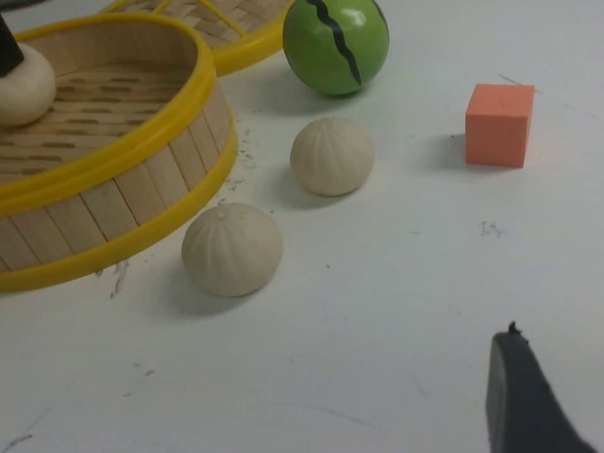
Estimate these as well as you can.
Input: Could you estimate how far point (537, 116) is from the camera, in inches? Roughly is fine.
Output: 14 in from the camera.
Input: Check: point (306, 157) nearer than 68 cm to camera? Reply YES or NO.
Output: YES
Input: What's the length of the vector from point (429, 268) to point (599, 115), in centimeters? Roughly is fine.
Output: About 16 cm, straight-line.
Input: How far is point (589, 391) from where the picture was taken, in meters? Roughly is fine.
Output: It's 0.22 m away.
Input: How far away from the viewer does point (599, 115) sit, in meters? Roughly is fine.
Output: I'd estimate 0.34 m.
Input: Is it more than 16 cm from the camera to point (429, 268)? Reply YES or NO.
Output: YES
